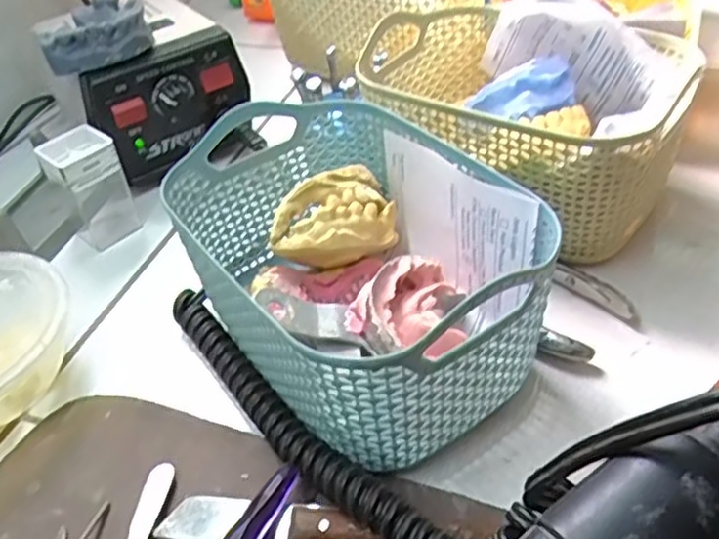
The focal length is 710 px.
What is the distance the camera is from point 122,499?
0.29 m

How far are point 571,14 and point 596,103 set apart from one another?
5.7cm

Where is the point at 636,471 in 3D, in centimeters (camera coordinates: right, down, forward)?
(5.9, 4.3, 15.1)

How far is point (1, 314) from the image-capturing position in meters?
0.33

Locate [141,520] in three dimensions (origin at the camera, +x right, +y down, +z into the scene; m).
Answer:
(-0.085, 0.098, 0.279)

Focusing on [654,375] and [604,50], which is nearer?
[654,375]

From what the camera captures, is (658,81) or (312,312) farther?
(658,81)

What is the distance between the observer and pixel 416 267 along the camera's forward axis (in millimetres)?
329

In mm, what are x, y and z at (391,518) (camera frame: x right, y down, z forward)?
(11, 86, 247)

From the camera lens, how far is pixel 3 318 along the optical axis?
33.1cm

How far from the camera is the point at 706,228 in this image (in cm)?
39.7

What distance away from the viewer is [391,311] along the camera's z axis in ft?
1.01

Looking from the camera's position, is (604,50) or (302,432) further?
(604,50)

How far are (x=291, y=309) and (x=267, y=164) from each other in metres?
0.10

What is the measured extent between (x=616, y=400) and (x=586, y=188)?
98mm

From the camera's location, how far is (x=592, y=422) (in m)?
0.30

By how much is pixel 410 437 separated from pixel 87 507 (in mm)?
137

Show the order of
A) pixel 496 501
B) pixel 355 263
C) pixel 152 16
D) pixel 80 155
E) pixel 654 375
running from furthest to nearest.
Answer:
pixel 152 16 → pixel 80 155 → pixel 355 263 → pixel 654 375 → pixel 496 501

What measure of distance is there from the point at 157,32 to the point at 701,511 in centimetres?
41.9

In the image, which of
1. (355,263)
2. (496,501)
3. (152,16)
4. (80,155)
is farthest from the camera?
(152,16)

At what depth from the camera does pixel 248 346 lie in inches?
12.51

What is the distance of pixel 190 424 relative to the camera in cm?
31.9

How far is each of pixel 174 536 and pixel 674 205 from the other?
32.6 cm
